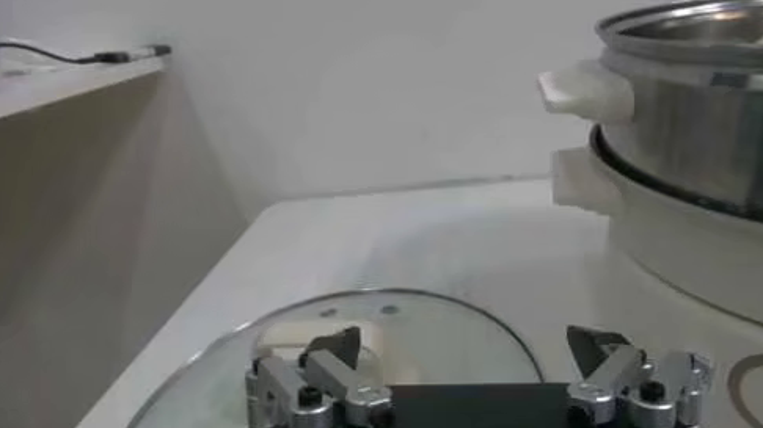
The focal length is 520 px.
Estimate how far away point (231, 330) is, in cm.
44.3
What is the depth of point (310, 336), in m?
0.311
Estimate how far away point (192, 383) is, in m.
0.383
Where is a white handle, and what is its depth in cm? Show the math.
Pixel: (584, 90)
Edges: (540, 91), (631, 91)
Size in pixels = 631 - 540 = 91 px
True size ≈ 5.0 cm
Depth = focal length · true size / size in pixels = 520 · 5.0 / 91 = 28.6 cm
